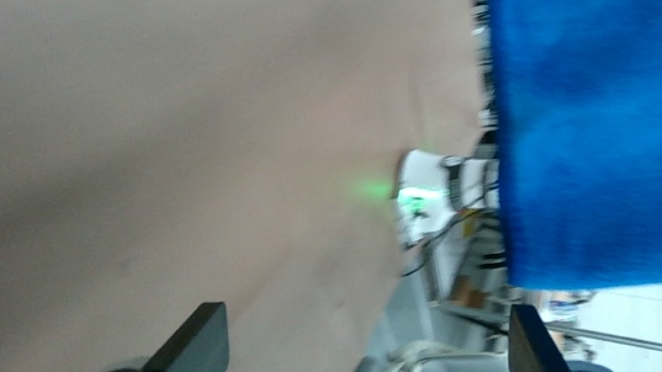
Quick sanity check: is the towel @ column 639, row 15 closer than 30 cm to the end effector tips? Write 1 for yes and 0 for no.
Answer: 1
